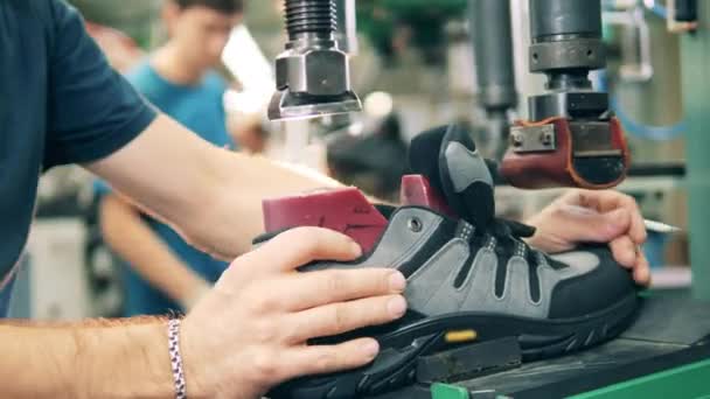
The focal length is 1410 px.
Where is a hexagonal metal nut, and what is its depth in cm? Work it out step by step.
Location: (313, 71)
Opposite edges: (276, 69), (348, 74)
Apparent size = sqrt((348 - 276)^2 + (74 - 69)^2) = 72 px
Actual size: about 5.7 cm
Distance from the camera = focal length * actual size / apparent size = 1410 * 5.7 / 72 = 111.6 cm
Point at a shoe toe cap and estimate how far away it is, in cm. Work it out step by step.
Location: (592, 288)
Opposite edges: (549, 313), (627, 270)
Apparent size = sqrt((627 - 549)^2 + (313 - 270)^2) = 89 px
Actual size: about 8.0 cm
Distance from the camera = focal length * actual size / apparent size = 1410 * 8.0 / 89 = 126.7 cm
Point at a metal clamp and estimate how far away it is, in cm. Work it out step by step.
Location: (533, 139)
Opposite edges: (510, 139), (554, 138)
Apparent size = sqrt((554 - 510)^2 + (139 - 138)^2) = 44 px
Actual size: about 3.8 cm
Distance from the camera = focal length * actual size / apparent size = 1410 * 3.8 / 44 = 121.8 cm
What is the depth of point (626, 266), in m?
1.316
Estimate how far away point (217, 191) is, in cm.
155.5
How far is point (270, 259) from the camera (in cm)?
111.5
